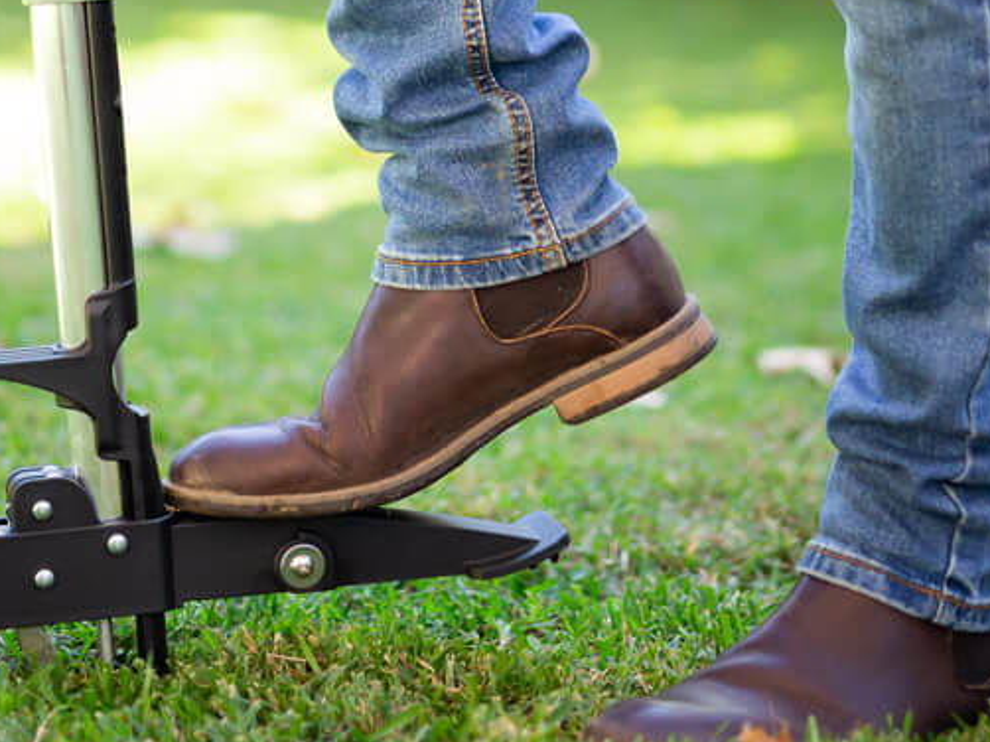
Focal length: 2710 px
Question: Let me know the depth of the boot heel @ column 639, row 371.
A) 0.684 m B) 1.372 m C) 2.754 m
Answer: B

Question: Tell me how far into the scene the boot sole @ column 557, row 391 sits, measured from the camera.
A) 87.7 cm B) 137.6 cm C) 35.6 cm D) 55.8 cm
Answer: B

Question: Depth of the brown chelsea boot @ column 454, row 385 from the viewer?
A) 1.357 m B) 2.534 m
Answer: A

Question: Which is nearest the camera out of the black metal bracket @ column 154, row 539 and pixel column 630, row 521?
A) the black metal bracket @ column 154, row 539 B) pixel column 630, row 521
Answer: A

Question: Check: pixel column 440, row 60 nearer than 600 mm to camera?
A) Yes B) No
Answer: B

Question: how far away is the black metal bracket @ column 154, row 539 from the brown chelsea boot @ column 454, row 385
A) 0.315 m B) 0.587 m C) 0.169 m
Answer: C

